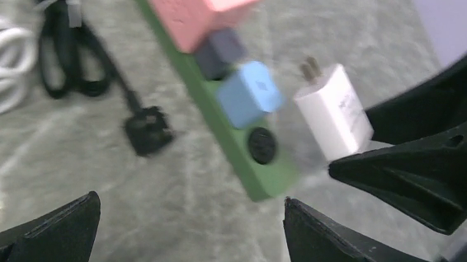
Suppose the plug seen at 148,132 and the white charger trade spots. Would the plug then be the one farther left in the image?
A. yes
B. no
B
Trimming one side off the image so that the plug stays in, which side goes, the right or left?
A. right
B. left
A
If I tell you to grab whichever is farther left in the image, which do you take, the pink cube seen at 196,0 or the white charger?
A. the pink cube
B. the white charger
A
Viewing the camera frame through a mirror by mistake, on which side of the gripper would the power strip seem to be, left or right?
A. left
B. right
A
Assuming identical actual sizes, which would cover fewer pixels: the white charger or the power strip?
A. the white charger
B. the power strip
B
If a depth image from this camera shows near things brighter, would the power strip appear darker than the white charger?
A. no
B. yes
B
